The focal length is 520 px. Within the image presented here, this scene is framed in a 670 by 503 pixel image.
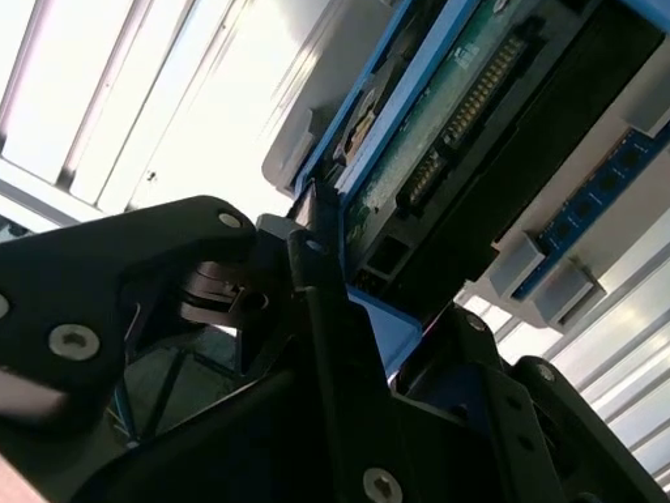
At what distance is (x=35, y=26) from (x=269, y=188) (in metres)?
0.141

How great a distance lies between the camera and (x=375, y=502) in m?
0.064

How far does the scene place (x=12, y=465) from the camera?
6.1 centimetres

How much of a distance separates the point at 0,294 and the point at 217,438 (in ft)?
0.118

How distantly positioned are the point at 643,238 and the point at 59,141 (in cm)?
34.2

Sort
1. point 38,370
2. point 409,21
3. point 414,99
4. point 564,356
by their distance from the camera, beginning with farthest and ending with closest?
point 564,356, point 409,21, point 414,99, point 38,370

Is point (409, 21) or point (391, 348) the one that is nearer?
point (391, 348)

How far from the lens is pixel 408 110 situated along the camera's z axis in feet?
0.477

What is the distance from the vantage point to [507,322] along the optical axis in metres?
0.340

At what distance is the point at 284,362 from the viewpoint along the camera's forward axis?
9.7 cm

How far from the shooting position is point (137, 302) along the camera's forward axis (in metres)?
0.095

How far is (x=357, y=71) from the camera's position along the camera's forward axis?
0.259 metres

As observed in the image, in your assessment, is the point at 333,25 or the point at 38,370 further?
the point at 333,25

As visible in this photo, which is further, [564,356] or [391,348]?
[564,356]

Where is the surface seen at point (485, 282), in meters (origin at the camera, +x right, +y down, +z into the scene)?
(0.090, 0.019, 0.312)

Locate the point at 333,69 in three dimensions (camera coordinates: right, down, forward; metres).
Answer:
(-0.001, -0.090, 0.260)

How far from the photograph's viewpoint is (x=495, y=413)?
94 millimetres

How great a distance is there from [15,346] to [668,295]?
36.5cm

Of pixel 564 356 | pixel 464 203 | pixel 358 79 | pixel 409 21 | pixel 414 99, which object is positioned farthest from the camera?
pixel 564 356

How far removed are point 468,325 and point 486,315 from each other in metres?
0.220

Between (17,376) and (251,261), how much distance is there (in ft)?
0.191

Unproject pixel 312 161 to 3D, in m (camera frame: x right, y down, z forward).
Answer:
(-0.010, -0.042, 0.246)

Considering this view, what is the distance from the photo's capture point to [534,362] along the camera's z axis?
12.7 centimetres
